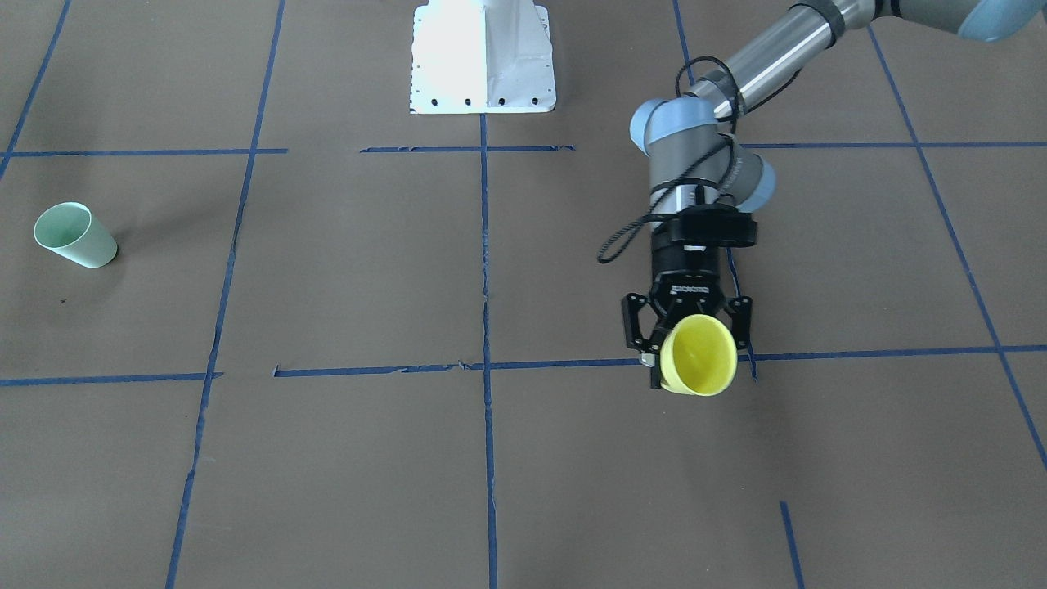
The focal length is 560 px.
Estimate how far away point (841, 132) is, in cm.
105.8
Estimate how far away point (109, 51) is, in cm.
105.8
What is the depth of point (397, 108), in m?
1.023
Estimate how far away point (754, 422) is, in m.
0.817
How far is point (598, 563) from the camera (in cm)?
73.3
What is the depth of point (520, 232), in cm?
92.9
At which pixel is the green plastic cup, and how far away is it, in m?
(71, 230), 0.843 m
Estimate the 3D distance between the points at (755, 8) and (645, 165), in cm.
49.4
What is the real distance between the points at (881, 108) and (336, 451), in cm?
113.9
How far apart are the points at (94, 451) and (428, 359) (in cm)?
46.1
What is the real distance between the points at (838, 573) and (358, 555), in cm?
62.7
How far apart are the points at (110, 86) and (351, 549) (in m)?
0.926
